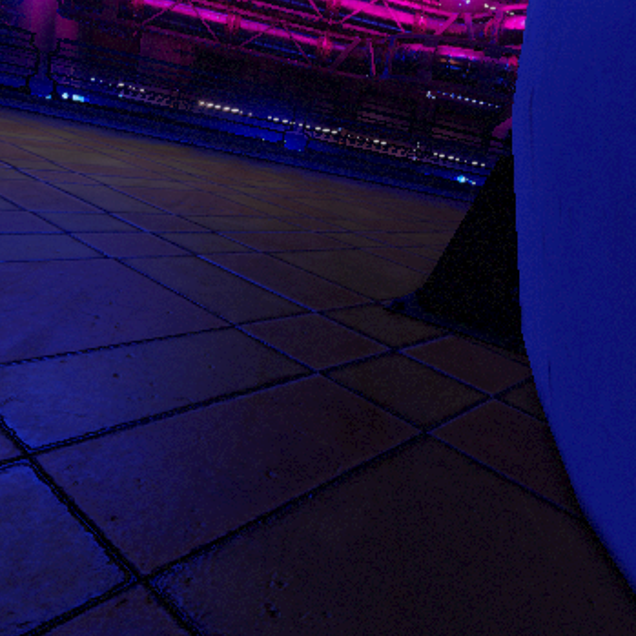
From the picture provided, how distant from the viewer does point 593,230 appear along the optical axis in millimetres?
1048

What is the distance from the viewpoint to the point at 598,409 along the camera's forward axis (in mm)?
1144

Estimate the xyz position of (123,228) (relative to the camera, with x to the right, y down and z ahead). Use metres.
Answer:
(-1.06, -0.52, 3.38)

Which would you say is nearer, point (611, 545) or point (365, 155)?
point (611, 545)

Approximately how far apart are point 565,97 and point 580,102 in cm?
7

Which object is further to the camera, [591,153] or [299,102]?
[299,102]

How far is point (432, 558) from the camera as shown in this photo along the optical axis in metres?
1.24

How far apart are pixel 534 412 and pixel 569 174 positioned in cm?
108

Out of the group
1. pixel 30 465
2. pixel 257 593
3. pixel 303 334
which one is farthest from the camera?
pixel 303 334

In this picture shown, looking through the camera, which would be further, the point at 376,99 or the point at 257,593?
the point at 376,99

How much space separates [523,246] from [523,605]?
1.05 m

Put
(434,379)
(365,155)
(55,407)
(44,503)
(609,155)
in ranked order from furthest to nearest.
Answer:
(365,155) → (434,379) → (55,407) → (44,503) → (609,155)

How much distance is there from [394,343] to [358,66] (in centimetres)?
3243

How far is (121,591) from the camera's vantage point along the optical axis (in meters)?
1.07

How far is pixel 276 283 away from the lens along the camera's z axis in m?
2.91

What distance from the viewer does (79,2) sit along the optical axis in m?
32.1

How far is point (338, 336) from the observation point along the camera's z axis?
236 centimetres

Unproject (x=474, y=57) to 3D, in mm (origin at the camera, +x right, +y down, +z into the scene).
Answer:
(6998, -11646, 24138)

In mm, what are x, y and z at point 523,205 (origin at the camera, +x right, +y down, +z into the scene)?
(646, -354, 1722)

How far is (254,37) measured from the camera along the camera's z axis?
3095 centimetres

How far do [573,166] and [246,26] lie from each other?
3415cm

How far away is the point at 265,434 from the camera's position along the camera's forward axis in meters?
1.59

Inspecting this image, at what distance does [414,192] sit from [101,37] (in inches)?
1811
